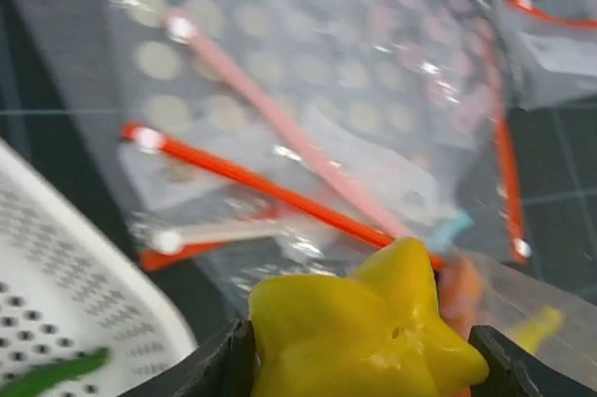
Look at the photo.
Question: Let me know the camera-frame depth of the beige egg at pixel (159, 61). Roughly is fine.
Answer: That's 38 cm.

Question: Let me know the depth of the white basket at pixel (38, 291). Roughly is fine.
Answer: That's 31 cm.

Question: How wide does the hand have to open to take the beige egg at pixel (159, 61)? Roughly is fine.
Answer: roughly 3 cm

